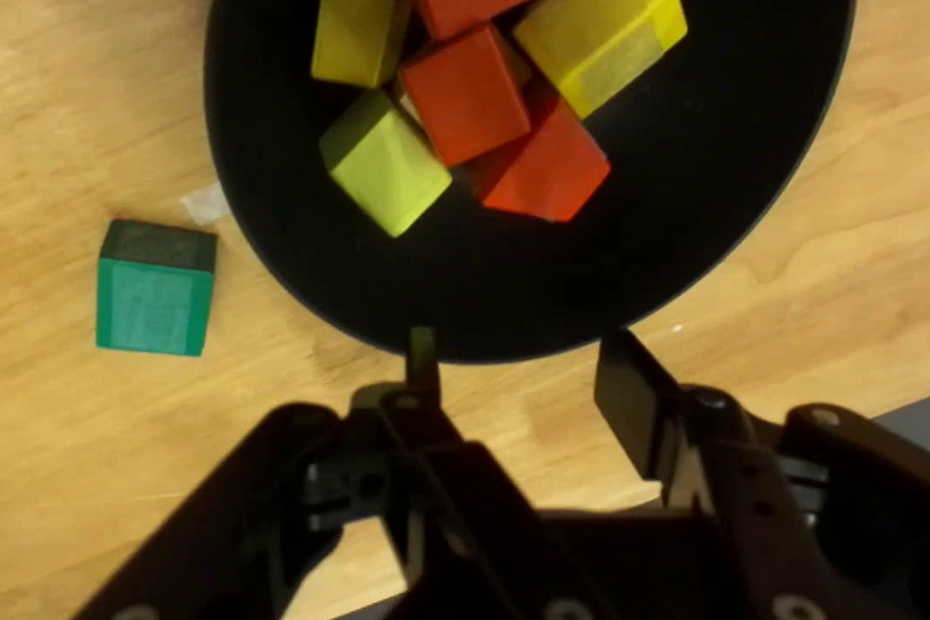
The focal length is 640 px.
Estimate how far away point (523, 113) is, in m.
0.19
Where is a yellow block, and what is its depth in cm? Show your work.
Position in the image: (386, 168)
Endpoints: (341, 117), (426, 209)
Size in pixels = sqrt((426 - 341)**2 + (209 - 117)**2) = 125 px
Physical size ~ 4.1 cm
Distance = focal length * physical size / size in pixels = 640 * 4.1 / 125 = 21.0 cm
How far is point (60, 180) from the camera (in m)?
0.22
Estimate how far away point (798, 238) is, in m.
0.30
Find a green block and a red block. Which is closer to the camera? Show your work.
Green block: at (157, 257), depth ~ 22.0 cm
Red block: at (459, 83), depth ~ 18.3 cm
Compare the depths: 18.3 < 22.0
Answer: red block
